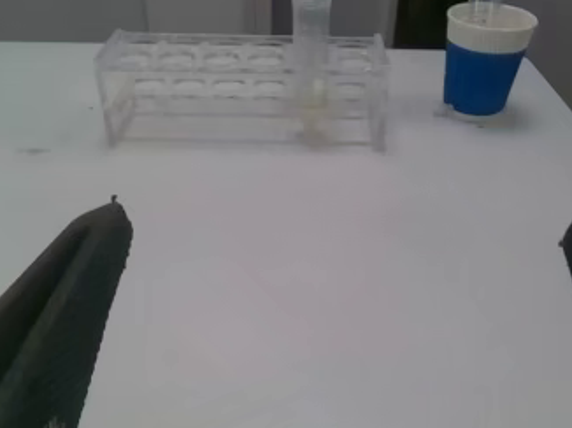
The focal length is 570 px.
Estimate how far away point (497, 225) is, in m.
0.411
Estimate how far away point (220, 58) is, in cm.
51.0
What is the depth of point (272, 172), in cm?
46.0
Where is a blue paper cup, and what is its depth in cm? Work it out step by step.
Pixel: (485, 46)
Edges: (445, 59), (519, 62)
Size in pixels = sqrt((519 - 445)^2 + (62 - 59)^2) = 74 px
Physical size ≈ 6.4 cm
Depth = focal length * physical size / size in pixels = 570 * 6.4 / 74 = 49.3 cm
